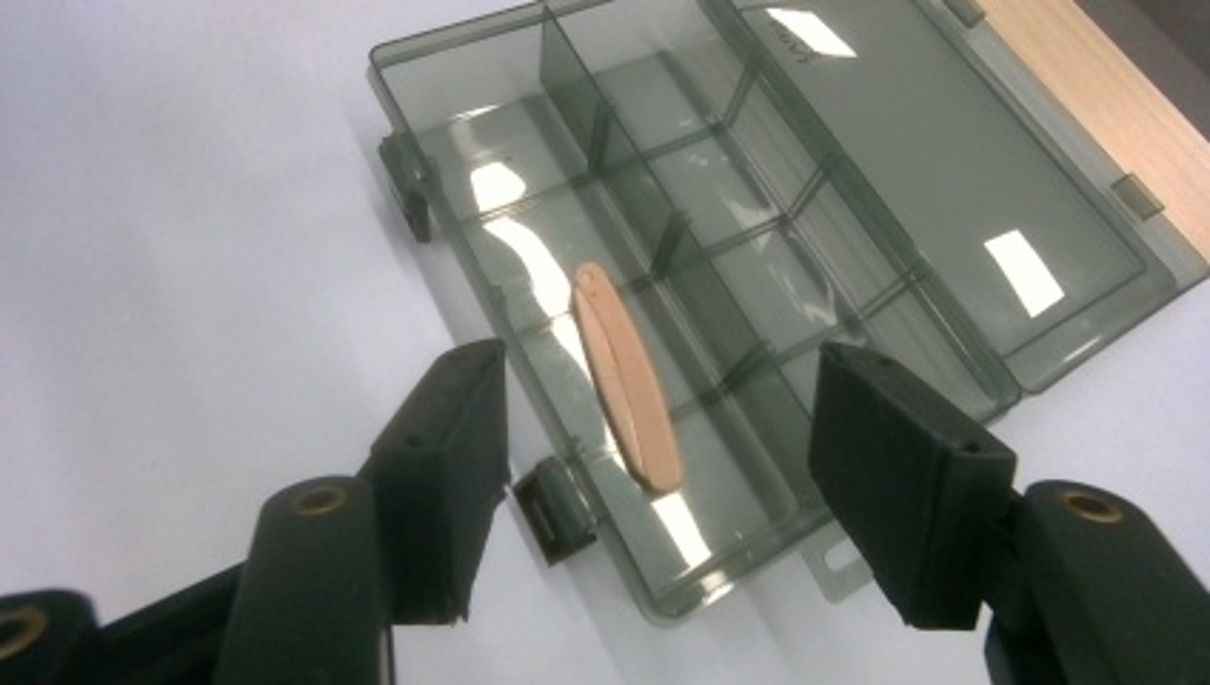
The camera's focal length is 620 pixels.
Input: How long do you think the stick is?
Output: 3 inches
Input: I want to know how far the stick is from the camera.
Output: 8 inches
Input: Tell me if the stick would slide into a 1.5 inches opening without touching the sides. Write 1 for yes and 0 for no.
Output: 1
